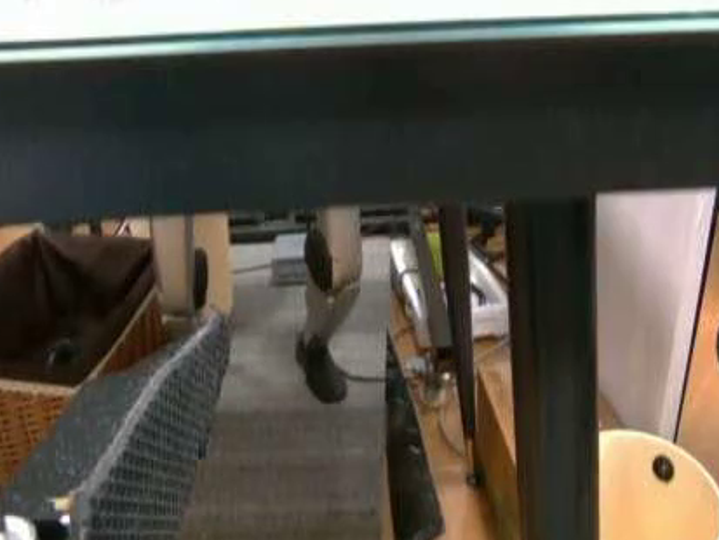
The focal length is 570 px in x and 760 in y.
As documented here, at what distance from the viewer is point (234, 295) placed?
5.379ft

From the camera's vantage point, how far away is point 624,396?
38.26 inches

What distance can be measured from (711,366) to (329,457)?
3.447 ft

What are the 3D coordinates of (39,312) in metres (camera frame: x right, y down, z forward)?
(-0.722, 0.075, 1.342)

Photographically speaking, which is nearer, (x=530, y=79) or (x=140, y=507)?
(x=140, y=507)

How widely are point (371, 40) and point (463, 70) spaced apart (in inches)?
1.15

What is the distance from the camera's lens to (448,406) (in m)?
1.344

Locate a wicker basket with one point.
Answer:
[26, 345]

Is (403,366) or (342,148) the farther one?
(403,366)

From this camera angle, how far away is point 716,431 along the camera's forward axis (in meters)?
1.232

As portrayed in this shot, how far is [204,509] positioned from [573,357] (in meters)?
0.886

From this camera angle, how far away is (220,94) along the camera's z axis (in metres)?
0.182

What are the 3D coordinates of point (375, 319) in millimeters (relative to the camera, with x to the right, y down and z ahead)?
(46, 97, 1479)

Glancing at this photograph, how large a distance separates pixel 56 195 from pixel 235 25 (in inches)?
3.17

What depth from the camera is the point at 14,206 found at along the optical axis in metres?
0.206

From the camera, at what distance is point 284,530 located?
99.8 cm

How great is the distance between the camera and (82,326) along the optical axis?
4.564 feet

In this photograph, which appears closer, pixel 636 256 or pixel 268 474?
pixel 636 256
